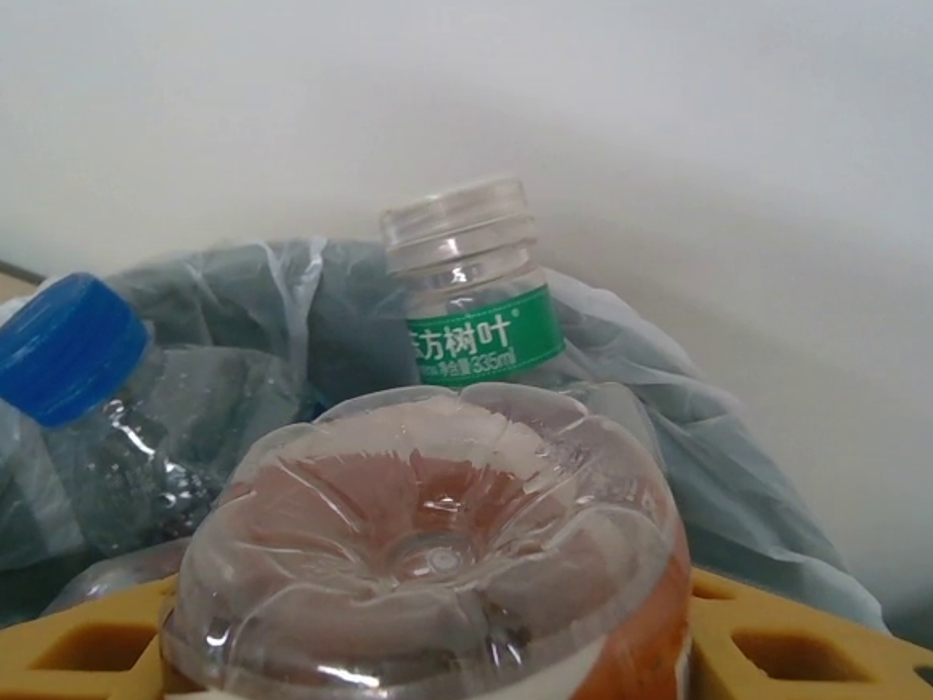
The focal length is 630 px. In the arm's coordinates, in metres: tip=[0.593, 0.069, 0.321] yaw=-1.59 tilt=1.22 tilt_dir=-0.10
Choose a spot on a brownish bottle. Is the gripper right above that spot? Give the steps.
Brownish bottle: at (418, 577)
Where the gripper would land: (450, 590)
Error right in the picture ≈ -0.010 m
Error up in the picture ≈ -0.010 m (as if seen from straight overhead; perspective puts the point's pixel above the landing spot)
Picture right, in the arm's axes = (cos(yaw), sin(yaw)) = (cos(-1.59), sin(-1.59)) = (-0.019, -1.000)
Picture up, in the arm's axes = (-sin(yaw), cos(yaw)) = (1.000, -0.019)
Move = error right * picture right + error up * picture up = -0.010 * (-0.019, -1.000) + (-0.010) * (1.000, -0.019) = (-0.010, 0.010) m
Goal = tip + move = (0.593, 0.069) + (-0.010, 0.010) = (0.583, 0.079) m
Distance to move = sqrt((-0.010)^2 + 0.010^2) = 0.014 m
Lined up (within 0.02 m)? 0.014 < 0.02, so yes
